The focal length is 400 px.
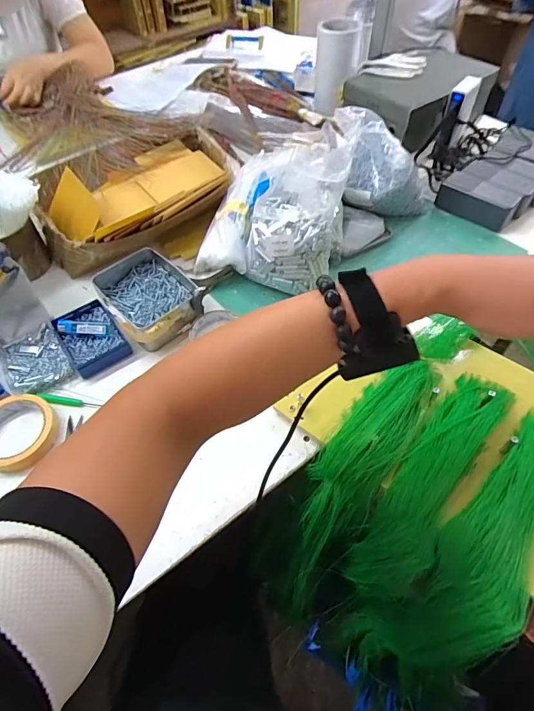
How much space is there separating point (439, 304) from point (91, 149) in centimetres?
73.9

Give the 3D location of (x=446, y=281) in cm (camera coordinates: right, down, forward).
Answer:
(12.8, -5.3, 28.8)

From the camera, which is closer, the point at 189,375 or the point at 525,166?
the point at 189,375

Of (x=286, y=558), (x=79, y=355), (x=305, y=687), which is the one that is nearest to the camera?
(x=286, y=558)

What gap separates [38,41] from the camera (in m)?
1.092

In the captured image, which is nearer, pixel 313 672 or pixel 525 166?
pixel 525 166

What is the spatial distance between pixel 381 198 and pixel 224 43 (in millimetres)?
931

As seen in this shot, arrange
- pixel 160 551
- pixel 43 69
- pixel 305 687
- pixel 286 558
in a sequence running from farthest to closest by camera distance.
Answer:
pixel 43 69 → pixel 305 687 → pixel 286 558 → pixel 160 551

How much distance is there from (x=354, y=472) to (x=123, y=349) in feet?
1.204

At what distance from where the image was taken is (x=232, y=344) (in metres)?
0.298

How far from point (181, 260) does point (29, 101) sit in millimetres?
703

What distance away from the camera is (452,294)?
291mm

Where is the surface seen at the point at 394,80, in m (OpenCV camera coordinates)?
(0.270, -0.581, 0.855)

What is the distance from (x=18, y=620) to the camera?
0.205 metres

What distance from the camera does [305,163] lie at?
63.2cm

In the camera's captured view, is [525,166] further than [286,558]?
Yes

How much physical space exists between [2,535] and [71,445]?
0.223 ft

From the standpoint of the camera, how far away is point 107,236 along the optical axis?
0.634 m

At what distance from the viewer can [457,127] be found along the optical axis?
0.792m

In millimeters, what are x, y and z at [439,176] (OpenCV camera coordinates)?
(324, -338, 762)

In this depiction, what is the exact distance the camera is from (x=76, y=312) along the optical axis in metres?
0.627

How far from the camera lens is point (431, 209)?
29.33 inches

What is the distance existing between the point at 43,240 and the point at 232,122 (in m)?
0.498
